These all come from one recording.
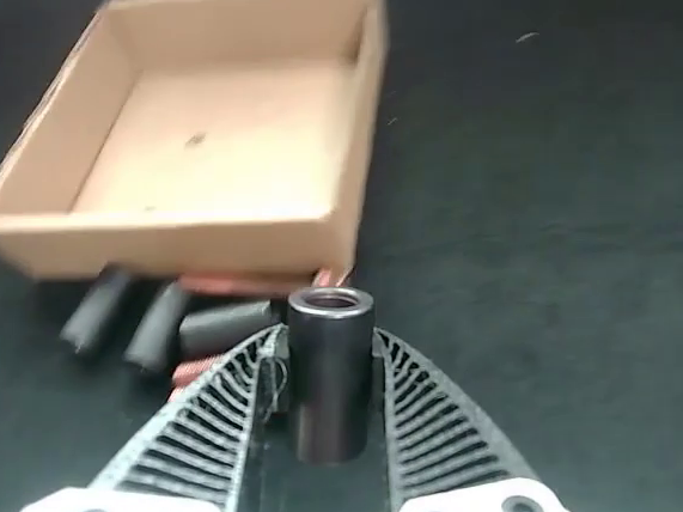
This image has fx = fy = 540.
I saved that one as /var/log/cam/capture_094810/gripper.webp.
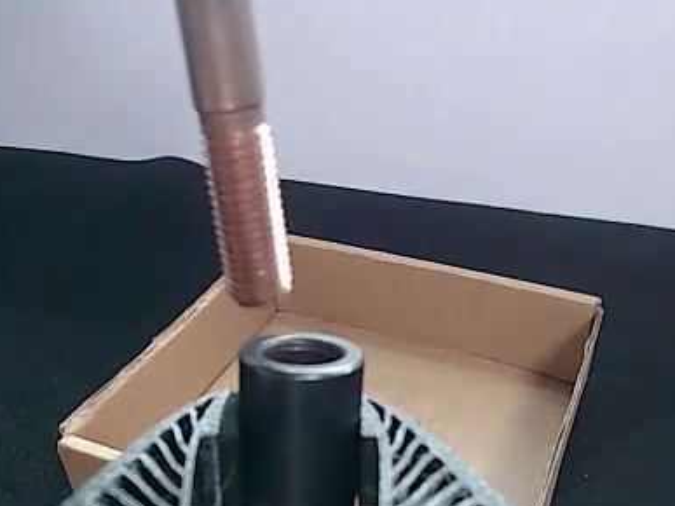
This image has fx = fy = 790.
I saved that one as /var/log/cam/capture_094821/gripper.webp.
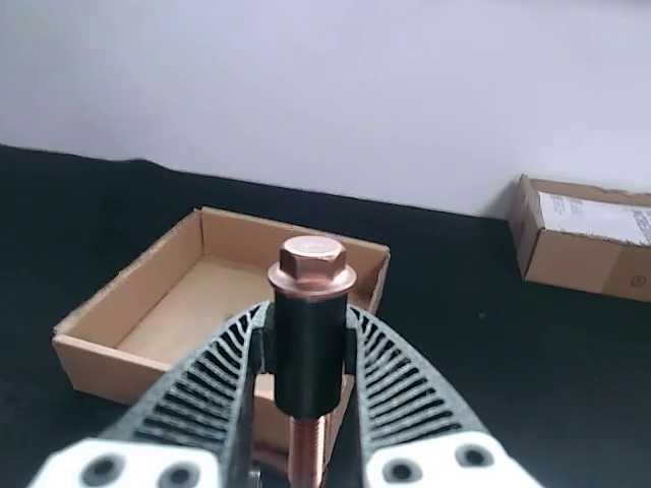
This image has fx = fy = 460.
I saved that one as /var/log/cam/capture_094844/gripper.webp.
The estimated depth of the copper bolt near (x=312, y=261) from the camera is 4.6 in.
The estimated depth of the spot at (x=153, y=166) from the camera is 23.5 in.
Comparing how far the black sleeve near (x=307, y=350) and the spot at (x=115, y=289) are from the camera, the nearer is the black sleeve near (x=307, y=350).
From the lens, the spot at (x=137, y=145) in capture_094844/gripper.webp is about 20.8 in away.
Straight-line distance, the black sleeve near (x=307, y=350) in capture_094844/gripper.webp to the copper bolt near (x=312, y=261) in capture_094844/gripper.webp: 0.9 in.
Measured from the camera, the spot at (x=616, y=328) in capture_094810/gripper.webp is 8.0 in away.
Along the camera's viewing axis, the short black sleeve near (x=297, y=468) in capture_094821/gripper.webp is 4.6 in out.
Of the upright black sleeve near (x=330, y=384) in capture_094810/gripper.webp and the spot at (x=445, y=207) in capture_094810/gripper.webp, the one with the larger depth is the spot at (x=445, y=207) in capture_094810/gripper.webp.
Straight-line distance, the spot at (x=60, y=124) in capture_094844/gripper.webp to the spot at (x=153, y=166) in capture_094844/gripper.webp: 4.4 in.
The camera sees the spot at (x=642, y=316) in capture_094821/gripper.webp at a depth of 16.0 in.
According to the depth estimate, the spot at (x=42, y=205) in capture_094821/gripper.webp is 22.5 in from the camera.
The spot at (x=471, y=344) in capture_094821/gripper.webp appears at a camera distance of 14.8 in.
